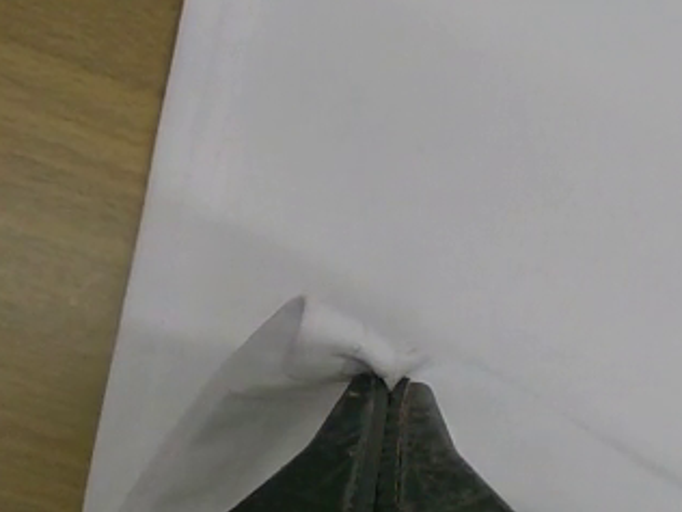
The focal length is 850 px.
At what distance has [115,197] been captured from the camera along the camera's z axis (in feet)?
0.684

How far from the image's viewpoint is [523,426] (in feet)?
0.733

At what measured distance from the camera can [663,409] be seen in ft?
0.768

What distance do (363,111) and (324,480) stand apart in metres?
0.145

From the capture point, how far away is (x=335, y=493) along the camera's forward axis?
0.299 ft

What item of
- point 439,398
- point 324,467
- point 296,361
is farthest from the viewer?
point 439,398

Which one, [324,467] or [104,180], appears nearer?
[324,467]

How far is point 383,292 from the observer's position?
0.220 m

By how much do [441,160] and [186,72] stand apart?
69 mm

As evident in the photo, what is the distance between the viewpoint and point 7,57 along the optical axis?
207mm

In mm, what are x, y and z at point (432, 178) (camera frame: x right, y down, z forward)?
(25, -21, 228)

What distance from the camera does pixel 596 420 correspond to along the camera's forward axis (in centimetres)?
22.9

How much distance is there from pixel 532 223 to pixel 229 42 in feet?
0.306

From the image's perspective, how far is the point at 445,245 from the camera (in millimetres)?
226

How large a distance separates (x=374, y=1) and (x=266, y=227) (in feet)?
0.227

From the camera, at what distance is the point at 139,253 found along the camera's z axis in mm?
207

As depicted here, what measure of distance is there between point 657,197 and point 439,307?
0.077 metres

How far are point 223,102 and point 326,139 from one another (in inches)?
1.08

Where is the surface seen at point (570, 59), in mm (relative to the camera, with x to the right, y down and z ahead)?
(67, -57, 243)

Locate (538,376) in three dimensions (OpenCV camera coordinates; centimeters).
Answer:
(5.4, 3.3, 22.6)

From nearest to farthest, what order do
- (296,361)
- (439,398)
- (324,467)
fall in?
(324,467), (296,361), (439,398)

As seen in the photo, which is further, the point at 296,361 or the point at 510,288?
the point at 510,288

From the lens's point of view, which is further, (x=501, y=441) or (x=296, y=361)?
(x=501, y=441)
